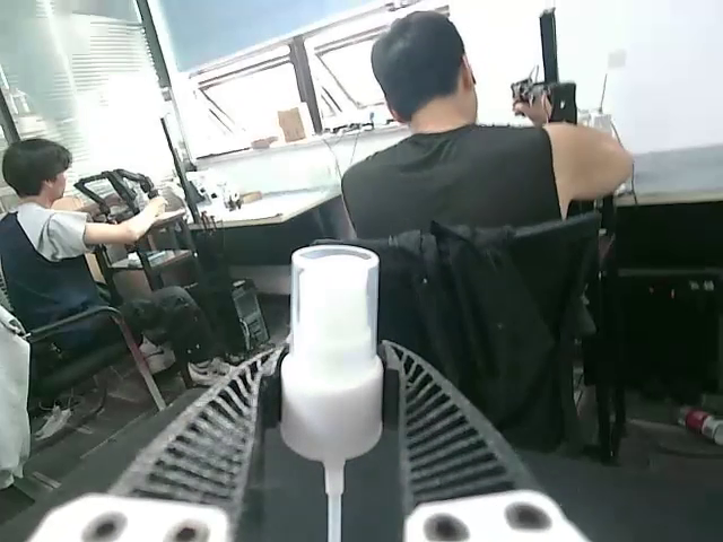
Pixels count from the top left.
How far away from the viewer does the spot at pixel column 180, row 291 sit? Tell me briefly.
The depth is 6.8 feet.
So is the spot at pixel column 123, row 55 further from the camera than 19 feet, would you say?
No
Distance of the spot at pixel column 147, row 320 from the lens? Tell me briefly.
I'd say 6.7 feet.
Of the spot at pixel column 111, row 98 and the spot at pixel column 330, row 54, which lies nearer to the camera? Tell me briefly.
I'd say the spot at pixel column 330, row 54.
